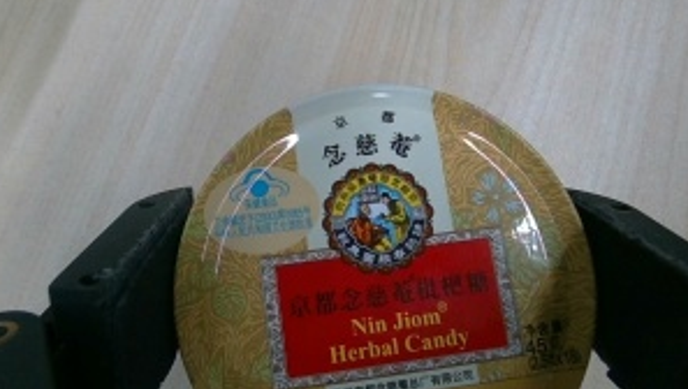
distance from camera to the round candy tin at 385,285 (centimetres): 7.9
